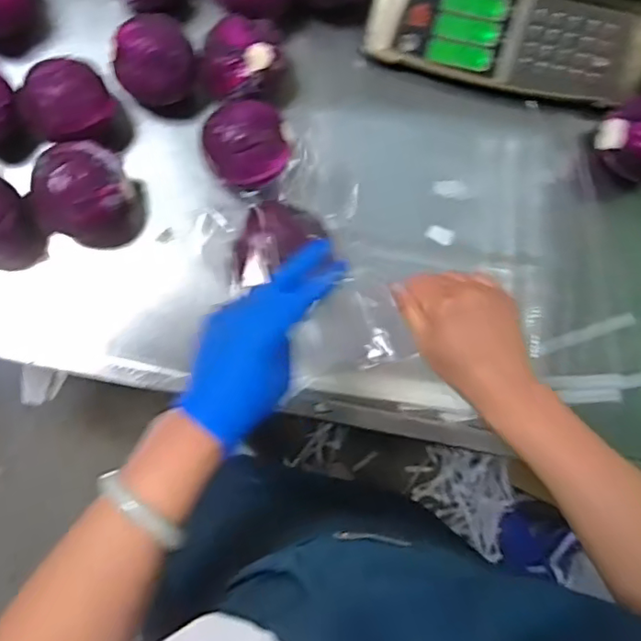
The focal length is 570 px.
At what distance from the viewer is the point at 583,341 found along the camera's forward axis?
64.1 cm

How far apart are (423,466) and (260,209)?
0.832m

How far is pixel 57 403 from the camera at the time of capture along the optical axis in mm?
1144

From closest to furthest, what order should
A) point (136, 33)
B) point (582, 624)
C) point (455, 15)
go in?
point (582, 624)
point (136, 33)
point (455, 15)

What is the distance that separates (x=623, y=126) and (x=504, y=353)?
0.318m

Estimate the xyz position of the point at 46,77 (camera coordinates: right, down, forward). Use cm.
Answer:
(-27.5, -24.3, 51.0)

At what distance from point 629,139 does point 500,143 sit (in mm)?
121

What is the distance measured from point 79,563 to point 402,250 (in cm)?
42.5

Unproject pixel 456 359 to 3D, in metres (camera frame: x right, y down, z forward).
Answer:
(0.101, 0.024, 0.465)

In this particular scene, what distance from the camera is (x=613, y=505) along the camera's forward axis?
414 millimetres

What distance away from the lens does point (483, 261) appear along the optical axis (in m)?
0.627

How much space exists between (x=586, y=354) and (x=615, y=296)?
0.233 feet

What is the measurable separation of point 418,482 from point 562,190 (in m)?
0.740

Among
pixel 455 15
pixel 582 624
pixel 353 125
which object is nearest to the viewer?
pixel 582 624

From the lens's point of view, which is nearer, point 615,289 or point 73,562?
point 73,562

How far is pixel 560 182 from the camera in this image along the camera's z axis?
65.3 centimetres

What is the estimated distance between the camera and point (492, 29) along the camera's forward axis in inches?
23.99

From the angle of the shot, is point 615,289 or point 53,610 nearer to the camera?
point 53,610

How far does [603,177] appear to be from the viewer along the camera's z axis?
645 mm

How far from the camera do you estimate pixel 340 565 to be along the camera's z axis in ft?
1.347

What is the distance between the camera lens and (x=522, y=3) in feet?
1.950

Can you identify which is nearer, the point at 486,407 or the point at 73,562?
the point at 73,562

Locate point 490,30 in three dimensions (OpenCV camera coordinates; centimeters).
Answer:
(18.8, -32.2, 61.0)
